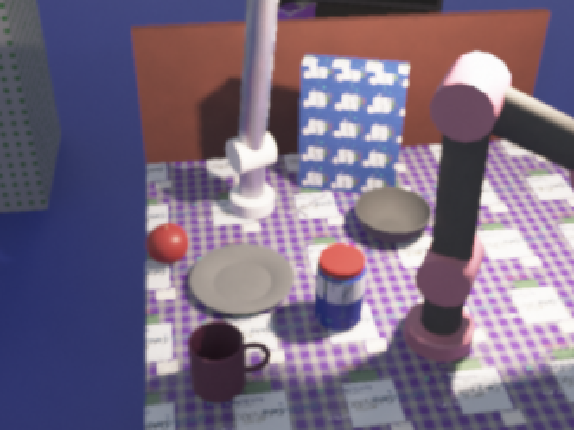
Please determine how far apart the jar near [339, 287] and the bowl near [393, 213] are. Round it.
Around 0.33 metres, point to point.
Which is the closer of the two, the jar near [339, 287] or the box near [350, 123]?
Pretty sure it's the jar.
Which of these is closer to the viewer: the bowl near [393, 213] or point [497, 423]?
Point [497, 423] is nearer.
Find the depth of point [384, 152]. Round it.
Around 1.43 metres.
